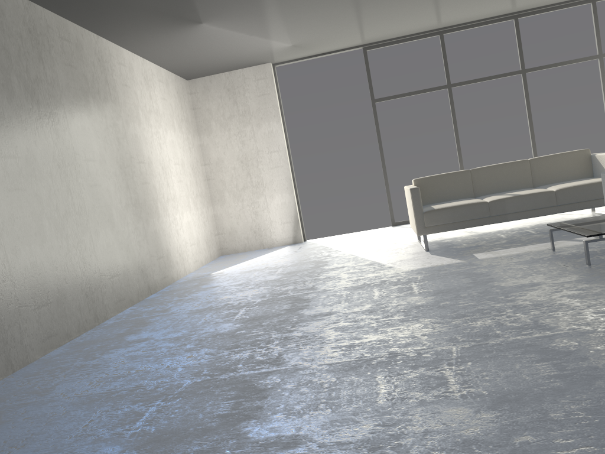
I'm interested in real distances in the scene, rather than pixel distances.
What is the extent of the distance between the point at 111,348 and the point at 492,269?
2.55 m

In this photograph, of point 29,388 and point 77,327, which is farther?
point 77,327

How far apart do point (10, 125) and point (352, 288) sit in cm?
257

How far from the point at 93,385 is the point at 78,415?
383mm

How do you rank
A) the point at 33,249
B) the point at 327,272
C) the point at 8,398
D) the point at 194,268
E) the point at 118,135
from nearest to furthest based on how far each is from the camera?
the point at 8,398 → the point at 33,249 → the point at 327,272 → the point at 118,135 → the point at 194,268

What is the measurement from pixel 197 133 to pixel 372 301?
4803mm

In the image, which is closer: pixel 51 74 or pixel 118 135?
pixel 51 74

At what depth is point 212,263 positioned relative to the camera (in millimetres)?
6722

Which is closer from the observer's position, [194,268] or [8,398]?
[8,398]

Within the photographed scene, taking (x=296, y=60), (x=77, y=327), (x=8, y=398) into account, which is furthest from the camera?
(x=296, y=60)

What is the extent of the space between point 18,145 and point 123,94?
6.13ft

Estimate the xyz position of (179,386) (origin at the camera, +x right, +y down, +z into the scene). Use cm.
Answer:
(-56, 72, 238)

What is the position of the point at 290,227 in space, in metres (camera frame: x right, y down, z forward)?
(-0.16, 0.00, 7.32)

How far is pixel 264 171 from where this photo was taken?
729 cm

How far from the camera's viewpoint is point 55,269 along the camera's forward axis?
368cm

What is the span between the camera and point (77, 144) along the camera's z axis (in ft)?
13.9

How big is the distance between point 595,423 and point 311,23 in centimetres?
512

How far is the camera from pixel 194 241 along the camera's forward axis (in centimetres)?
650

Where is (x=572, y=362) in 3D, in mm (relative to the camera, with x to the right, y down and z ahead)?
(971, 488, 1885)

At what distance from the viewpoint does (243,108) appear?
7.23 metres

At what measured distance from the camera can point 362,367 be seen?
7.21 ft

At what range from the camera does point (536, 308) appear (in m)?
2.57

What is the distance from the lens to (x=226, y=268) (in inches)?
238
